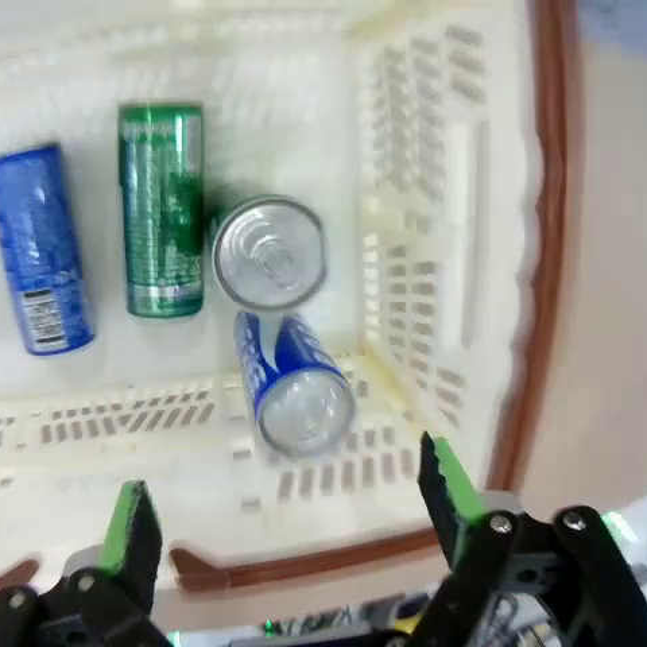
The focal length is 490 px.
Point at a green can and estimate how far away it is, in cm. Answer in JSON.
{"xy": [162, 208], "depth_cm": 26.9}
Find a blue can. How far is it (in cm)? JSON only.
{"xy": [41, 248], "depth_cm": 26.6}
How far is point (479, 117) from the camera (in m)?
0.162
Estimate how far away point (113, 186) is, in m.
0.300
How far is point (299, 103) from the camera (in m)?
0.291
